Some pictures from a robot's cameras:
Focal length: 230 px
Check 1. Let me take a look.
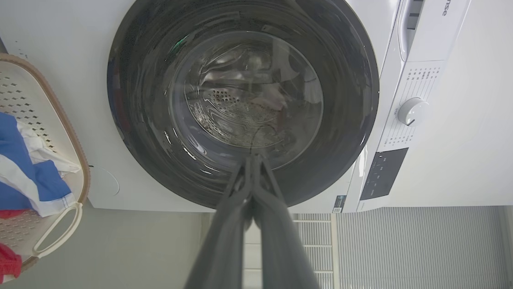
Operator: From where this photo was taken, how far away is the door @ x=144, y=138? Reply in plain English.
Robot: The distance between the lens and the door @ x=144, y=138 is 17.7 inches.
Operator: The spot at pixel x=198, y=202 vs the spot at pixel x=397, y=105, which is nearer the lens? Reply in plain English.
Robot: Of the spot at pixel x=198, y=202 and the spot at pixel x=397, y=105, the camera is closer to the spot at pixel x=397, y=105.
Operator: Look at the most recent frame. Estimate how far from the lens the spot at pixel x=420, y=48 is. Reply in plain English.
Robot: The z-distance from the camera to the spot at pixel x=420, y=48 is 15.1 inches.
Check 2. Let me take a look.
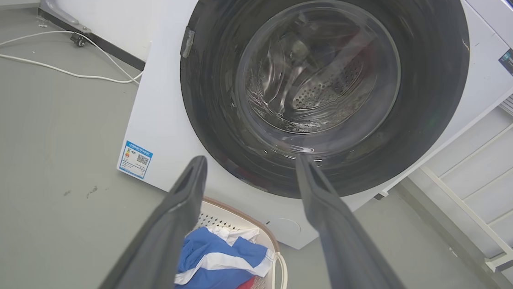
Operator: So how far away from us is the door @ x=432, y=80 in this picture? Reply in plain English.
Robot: From the viewpoint of this photo, the door @ x=432, y=80 is 14.3 inches away.
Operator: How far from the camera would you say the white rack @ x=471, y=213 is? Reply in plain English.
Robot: Measured from the camera, the white rack @ x=471, y=213 is 58.5 inches away.
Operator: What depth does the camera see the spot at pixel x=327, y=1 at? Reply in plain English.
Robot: The z-distance from the camera to the spot at pixel x=327, y=1 is 14.0 inches.
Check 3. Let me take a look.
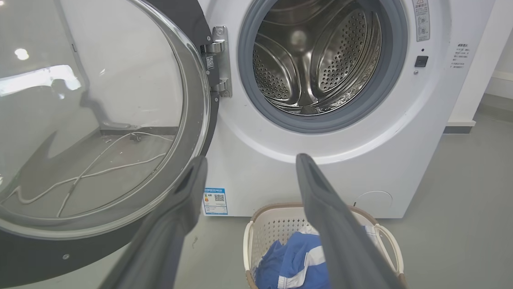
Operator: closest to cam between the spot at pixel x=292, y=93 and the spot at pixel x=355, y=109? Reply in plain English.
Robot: Of the spot at pixel x=292, y=93 and the spot at pixel x=355, y=109, the one in front from the camera's view is the spot at pixel x=355, y=109.
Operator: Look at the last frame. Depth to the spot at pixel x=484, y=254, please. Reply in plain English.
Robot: The distance between the lens and the spot at pixel x=484, y=254 is 22.4 inches.
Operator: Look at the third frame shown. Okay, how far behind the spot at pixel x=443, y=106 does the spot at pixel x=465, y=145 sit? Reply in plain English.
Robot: Seen from the camera, the spot at pixel x=465, y=145 lies further off than the spot at pixel x=443, y=106 by about 22.1 inches.
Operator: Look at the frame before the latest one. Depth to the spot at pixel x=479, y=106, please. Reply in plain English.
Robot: The depth of the spot at pixel x=479, y=106 is 16.1 inches.
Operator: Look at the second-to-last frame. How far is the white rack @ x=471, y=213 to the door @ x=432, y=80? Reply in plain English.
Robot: The Euclidean distance from the white rack @ x=471, y=213 to the door @ x=432, y=80 measures 69.3 inches.
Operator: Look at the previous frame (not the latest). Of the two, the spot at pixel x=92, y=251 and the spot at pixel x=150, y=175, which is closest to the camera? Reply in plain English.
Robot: Between the spot at pixel x=92, y=251 and the spot at pixel x=150, y=175, the one more in the foreground is the spot at pixel x=92, y=251.
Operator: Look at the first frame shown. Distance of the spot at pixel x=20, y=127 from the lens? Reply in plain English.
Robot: The distance from the camera to the spot at pixel x=20, y=127 is 15.8 inches.
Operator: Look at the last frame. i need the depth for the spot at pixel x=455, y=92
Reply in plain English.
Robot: Measured from the camera, the spot at pixel x=455, y=92 is 17.8 inches away.
